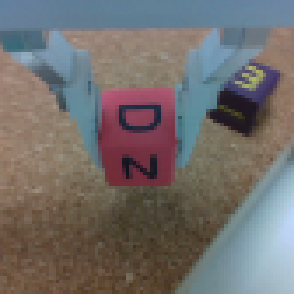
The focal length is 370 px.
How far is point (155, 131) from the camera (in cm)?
17.2
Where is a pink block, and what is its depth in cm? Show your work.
Location: (138, 141)
Edge pixels: (103, 136), (173, 136)
Size in pixels = 173 - 103 = 70 px
Physical size ≈ 3.3 cm
Depth = focal length * physical size / size in pixels = 370 * 3.3 / 70 = 17.4 cm
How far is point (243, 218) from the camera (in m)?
0.24
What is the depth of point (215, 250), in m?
0.22
